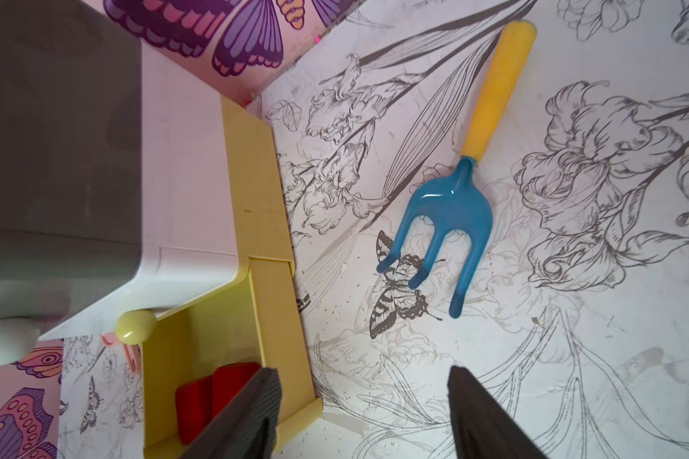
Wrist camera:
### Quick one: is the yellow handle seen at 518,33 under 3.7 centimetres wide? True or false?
true

